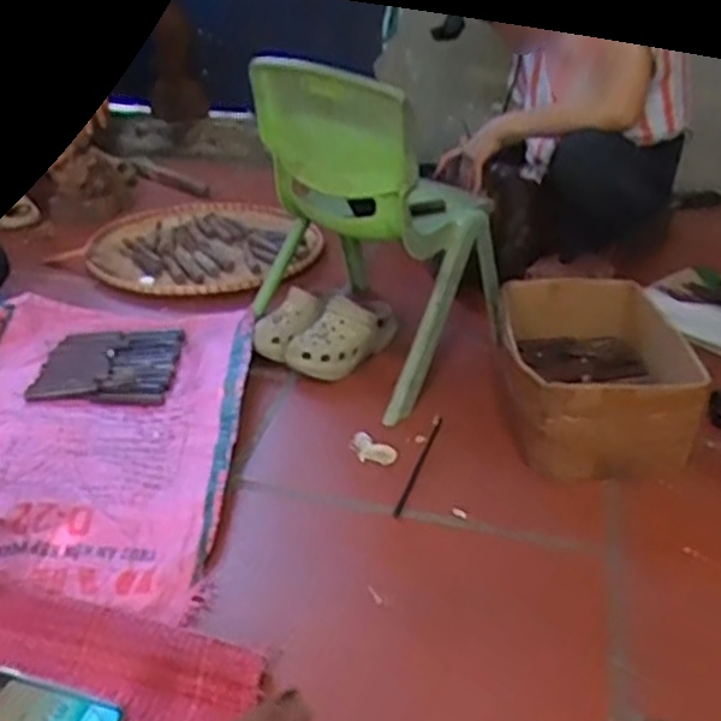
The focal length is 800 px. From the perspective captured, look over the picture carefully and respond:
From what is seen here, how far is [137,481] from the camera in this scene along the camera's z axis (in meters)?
1.070

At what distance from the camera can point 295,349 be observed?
1.295m

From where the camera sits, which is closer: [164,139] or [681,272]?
[681,272]

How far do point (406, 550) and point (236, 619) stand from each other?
0.226m

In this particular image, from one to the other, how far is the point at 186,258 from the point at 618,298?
2.871 feet

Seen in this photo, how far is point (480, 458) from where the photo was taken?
1091mm

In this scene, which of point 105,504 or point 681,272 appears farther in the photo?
point 681,272

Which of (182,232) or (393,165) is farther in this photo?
(182,232)

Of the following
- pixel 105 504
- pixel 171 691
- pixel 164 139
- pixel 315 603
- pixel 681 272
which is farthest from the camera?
pixel 164 139

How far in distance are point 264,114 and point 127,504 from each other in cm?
58.2

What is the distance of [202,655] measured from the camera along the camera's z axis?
2.734ft

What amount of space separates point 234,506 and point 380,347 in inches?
16.08

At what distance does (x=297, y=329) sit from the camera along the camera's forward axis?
4.307 ft

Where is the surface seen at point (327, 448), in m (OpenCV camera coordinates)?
(-0.048, 0.129, 1.170)

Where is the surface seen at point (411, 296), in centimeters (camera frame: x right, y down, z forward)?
(9.6, -12.1, 151.3)

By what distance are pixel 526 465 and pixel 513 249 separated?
512 millimetres

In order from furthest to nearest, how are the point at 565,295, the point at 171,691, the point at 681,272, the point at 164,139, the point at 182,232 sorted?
1. the point at 164,139
2. the point at 182,232
3. the point at 681,272
4. the point at 565,295
5. the point at 171,691

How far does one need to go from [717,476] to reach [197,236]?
1.151 meters

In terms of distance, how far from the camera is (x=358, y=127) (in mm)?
1024

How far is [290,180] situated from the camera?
1210 mm

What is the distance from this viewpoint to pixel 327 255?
66.08 inches

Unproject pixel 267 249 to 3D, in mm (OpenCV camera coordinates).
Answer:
(-191, -229, 1654)

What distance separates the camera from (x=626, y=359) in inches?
48.65
